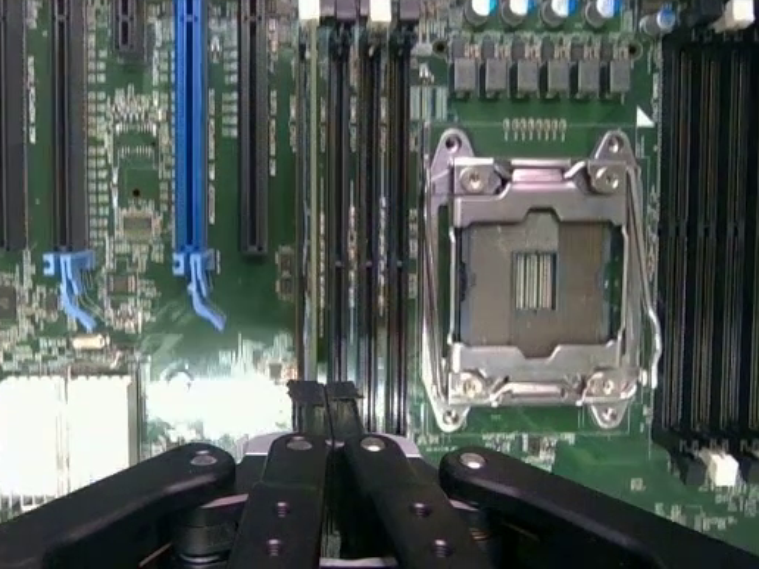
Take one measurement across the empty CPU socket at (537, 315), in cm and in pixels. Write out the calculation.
Real size: about 8.3 cm
Edge pixels: (537, 160), (537, 403)
Size in pixels = 403 - 160 = 243 px
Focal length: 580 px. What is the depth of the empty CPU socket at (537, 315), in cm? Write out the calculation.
Depth = focal length * real size / size in pixels = 580 * 8.3 / 243 = 19.8 cm
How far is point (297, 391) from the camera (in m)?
0.145
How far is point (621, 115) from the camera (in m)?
0.199
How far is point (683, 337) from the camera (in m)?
0.200
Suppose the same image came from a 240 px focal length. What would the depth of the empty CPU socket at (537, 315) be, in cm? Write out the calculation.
Depth = focal length * real size / size in pixels = 240 * 8.3 / 243 = 8.2 cm
